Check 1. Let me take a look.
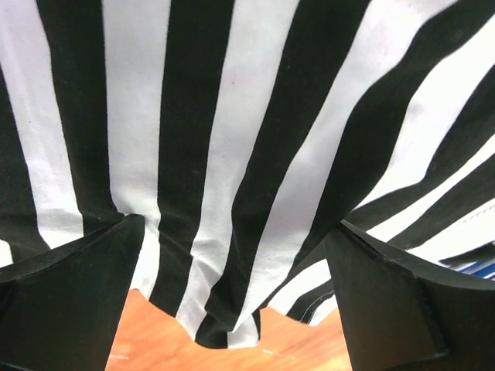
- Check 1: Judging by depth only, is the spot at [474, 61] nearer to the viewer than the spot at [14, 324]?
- no
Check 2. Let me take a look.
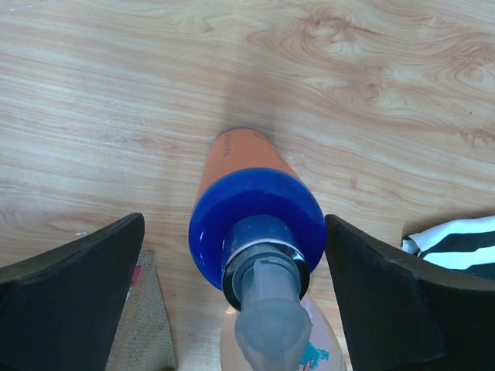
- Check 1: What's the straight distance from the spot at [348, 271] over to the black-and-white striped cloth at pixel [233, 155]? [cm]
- About 6.2cm, straight-line.
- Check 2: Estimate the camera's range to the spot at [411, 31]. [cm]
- About 22.3cm from the camera.
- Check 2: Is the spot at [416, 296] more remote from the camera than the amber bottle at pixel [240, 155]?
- no
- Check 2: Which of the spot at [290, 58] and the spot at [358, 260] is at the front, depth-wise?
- Going with the spot at [358, 260].
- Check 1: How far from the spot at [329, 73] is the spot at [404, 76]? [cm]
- Roughly 2.6cm.
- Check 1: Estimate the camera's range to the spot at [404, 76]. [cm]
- Roughly 9.8cm from the viewpoint.
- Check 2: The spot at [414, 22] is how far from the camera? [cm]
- Roughly 22.2cm from the viewpoint.
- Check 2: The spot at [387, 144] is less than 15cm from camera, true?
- no
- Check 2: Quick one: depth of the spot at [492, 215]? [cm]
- I'd estimate 27.6cm.
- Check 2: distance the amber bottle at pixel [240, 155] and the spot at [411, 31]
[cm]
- About 17.9cm.
